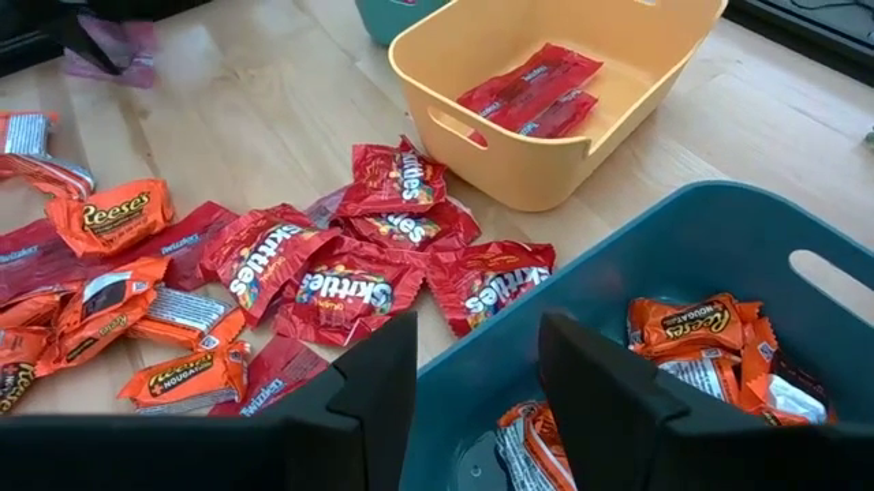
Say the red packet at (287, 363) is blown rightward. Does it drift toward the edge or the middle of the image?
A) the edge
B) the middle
B)
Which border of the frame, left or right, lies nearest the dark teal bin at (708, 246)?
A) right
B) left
A)
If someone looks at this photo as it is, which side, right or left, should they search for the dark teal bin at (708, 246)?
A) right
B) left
A)
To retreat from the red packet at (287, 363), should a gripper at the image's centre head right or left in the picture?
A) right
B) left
A)
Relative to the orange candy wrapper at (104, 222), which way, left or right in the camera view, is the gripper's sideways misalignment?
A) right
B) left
A)
